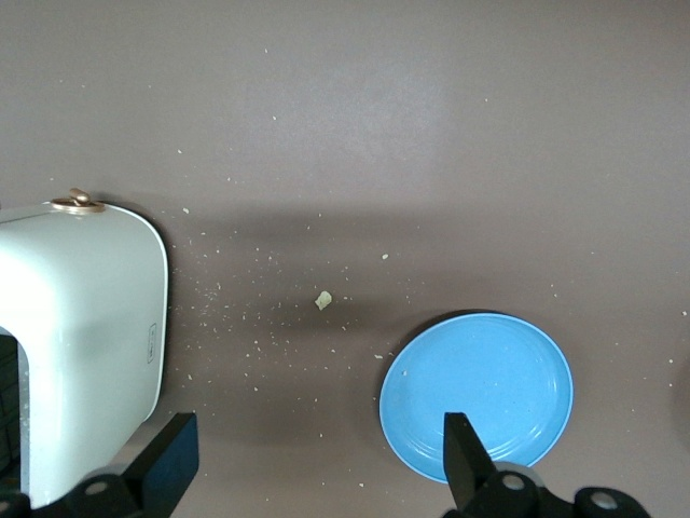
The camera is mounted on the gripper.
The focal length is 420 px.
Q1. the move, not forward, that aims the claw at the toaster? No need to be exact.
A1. Left by 17 cm / up by 5 cm

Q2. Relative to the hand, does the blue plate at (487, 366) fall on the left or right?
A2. Right

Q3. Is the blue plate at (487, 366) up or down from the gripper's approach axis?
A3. Down

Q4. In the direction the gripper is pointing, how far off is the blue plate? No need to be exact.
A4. 26 cm

